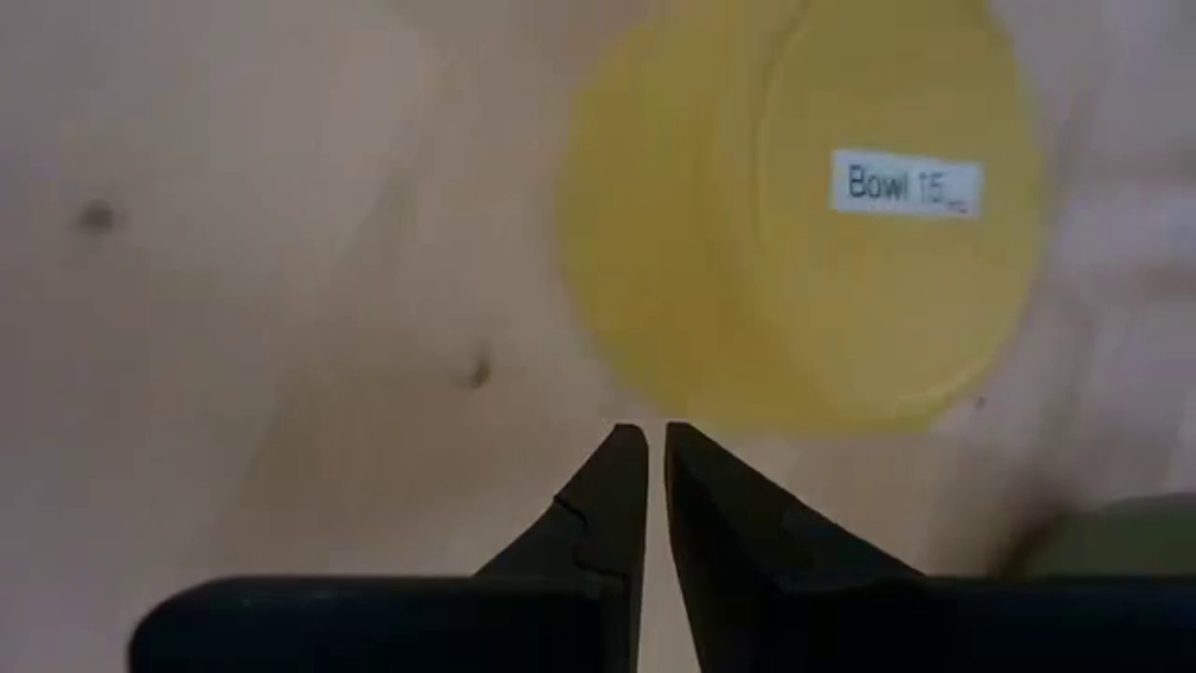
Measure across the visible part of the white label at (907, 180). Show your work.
Actual size ~ 1.1 cm
Endpoints: (905, 213), (909, 155)
Apparent size = sqrt((909 - 905)**2 + (213 - 155)**2) = 58 px
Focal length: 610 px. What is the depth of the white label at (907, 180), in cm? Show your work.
Depth = focal length * actual size / apparent size = 610 * 1.1 / 58 = 11.6 cm
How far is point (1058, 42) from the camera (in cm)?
21.7
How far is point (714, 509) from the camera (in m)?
0.074
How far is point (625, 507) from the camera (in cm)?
7.2
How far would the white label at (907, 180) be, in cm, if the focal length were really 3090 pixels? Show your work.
Depth = focal length * actual size / apparent size = 3090 * 1.1 / 58 = 58.6 cm
